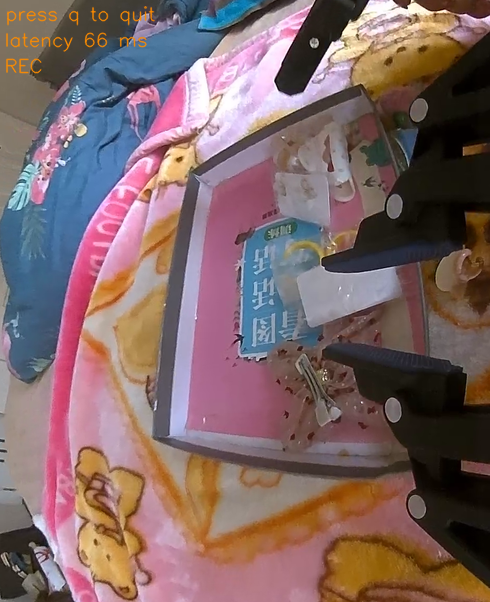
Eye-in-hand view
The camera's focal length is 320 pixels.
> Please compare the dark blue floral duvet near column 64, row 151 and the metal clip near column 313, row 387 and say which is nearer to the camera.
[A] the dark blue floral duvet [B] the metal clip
B
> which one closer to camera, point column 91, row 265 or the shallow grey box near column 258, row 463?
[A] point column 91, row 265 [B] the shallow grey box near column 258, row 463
B
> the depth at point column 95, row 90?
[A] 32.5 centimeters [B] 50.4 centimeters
B
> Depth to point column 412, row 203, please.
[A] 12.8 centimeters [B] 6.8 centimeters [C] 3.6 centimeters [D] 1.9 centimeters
B
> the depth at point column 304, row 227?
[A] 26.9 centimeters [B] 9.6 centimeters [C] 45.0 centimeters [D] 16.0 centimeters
A
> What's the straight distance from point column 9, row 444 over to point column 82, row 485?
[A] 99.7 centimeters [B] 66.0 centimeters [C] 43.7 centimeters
A
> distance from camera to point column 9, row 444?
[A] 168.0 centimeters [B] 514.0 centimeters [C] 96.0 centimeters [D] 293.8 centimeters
C
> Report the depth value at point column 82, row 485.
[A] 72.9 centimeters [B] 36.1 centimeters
B
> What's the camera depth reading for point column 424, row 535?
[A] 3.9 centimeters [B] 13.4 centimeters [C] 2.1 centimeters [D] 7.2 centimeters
B
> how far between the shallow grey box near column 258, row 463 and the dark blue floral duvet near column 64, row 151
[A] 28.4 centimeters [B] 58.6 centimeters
B
